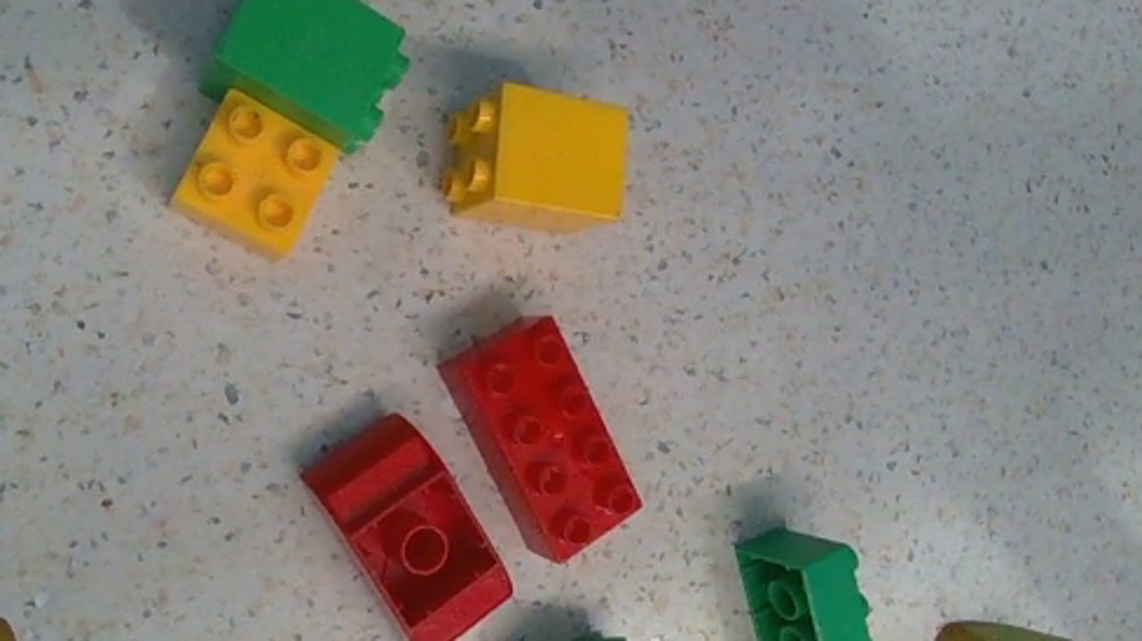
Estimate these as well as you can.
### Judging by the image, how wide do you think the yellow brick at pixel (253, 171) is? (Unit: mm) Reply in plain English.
31 mm wide.

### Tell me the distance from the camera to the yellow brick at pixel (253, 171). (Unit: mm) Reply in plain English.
Looks like 227 mm.

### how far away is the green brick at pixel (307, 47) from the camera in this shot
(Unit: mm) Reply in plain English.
It's 220 mm away.

